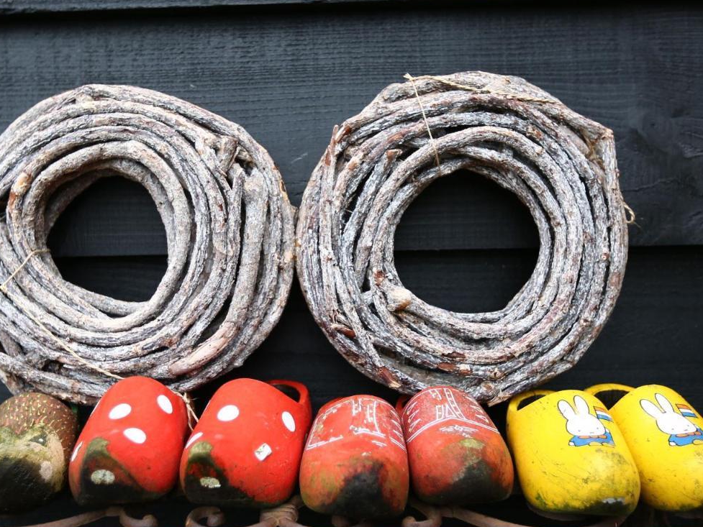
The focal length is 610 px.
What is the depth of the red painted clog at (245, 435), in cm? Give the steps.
Endpoints: (184, 446), (304, 445)
Physical span ≈ 13.5 cm
Apparent span = √((304 − 184)² + (446 − 445)²) = 120 px
Depth = focal length × physical span ÷ apparent span = 610 × 13.5 ÷ 120 = 68.6 cm
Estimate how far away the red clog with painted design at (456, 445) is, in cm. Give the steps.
Endpoints: (451, 386), (451, 505)
Physical span ≈ 13.1 cm
Apparent span = 505 − 386 = 119 px
Depth = focal length × physical span ÷ apparent span = 610 × 13.1 ÷ 119 = 67.2 cm
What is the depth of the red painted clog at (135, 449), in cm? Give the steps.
Endpoints: (127, 377), (127, 504)
Physical span ≈ 14.5 cm
Apparent span = 504 − 377 = 127 px
Depth = focal length × physical span ÷ apparent span = 610 × 14.5 ÷ 127 = 69.6 cm
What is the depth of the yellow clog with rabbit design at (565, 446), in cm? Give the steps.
Endpoints: (512, 456), (632, 456)
Physical span ≈ 13.7 cm
Apparent span = 632 − 512 = 120 px
Depth = focal length × physical span ÷ apparent span = 610 × 13.7 ÷ 120 = 69.6 cm
